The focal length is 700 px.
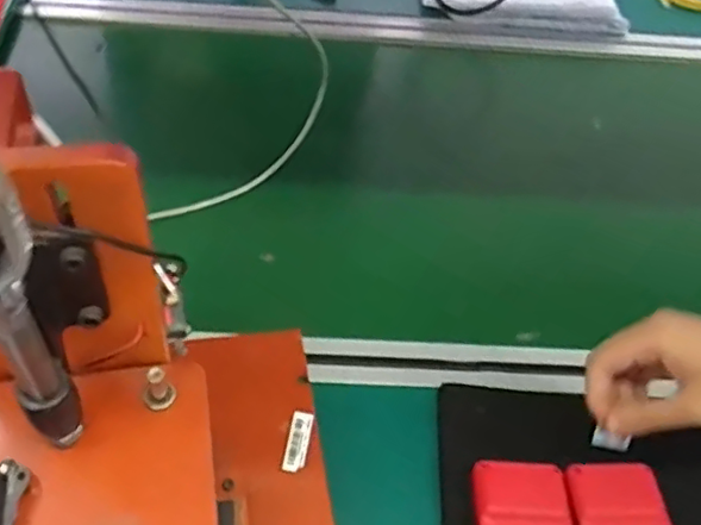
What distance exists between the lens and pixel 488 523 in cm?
46.3

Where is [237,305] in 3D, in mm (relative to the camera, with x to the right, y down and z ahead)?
(-112, 43, 688)

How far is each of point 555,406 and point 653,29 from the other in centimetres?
56.3

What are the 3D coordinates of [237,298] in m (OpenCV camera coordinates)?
(-0.112, 0.036, 0.690)

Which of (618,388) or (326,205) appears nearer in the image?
(618,388)

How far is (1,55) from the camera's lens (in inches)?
29.33

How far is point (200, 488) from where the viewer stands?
317 millimetres

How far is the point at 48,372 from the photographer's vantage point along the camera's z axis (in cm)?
27.2

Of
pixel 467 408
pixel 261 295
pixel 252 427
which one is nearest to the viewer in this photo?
pixel 252 427

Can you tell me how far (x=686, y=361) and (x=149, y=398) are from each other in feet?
0.99

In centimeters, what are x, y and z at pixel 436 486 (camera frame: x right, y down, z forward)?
(5.9, 15.5, 48.8)

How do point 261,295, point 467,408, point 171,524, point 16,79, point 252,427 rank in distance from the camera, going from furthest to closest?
point 261,295 > point 467,408 > point 252,427 > point 171,524 > point 16,79

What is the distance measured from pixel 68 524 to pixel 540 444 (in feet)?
1.09

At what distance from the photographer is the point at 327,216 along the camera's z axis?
29.94 inches

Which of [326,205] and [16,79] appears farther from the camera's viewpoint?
[326,205]

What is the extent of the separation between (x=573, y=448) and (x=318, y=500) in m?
0.20

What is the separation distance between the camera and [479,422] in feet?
1.72

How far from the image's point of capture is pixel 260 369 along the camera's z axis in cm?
45.8

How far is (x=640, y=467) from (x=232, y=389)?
286mm

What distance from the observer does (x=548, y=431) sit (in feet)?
1.70

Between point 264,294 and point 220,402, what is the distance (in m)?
0.27

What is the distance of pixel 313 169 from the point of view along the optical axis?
0.79 meters

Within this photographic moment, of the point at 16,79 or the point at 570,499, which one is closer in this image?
the point at 16,79
